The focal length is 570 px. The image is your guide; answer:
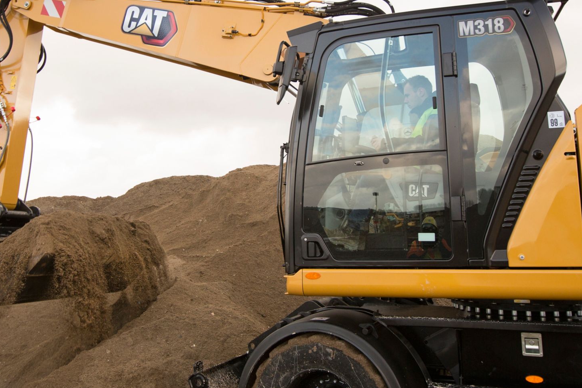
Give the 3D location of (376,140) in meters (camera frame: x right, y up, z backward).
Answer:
(0.53, 0.33, -3.57)

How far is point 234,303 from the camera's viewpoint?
772cm

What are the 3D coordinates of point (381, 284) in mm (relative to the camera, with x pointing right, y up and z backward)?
(532, -530, -3472)

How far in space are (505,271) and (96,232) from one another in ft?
13.0

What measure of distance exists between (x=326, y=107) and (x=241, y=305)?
465cm

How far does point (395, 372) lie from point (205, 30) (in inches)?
126

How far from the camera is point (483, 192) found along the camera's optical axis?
3.34 metres

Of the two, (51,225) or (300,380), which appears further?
(51,225)

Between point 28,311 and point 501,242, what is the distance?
250 inches

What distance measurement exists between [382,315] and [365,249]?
0.59m

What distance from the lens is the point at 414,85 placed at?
355 centimetres

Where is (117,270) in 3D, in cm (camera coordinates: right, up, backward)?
(-179, -79, -595)

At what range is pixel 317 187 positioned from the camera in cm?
369

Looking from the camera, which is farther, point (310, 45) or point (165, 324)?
point (165, 324)

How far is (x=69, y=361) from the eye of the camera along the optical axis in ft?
18.5

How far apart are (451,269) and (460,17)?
152cm

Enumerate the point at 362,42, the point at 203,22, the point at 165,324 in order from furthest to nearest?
the point at 165,324
the point at 203,22
the point at 362,42

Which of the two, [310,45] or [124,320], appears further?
[124,320]

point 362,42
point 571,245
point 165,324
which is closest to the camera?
point 571,245

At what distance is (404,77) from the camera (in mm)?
3588

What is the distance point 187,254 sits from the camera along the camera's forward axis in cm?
1030

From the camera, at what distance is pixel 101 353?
18.2 feet

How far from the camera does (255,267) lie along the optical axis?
912 cm
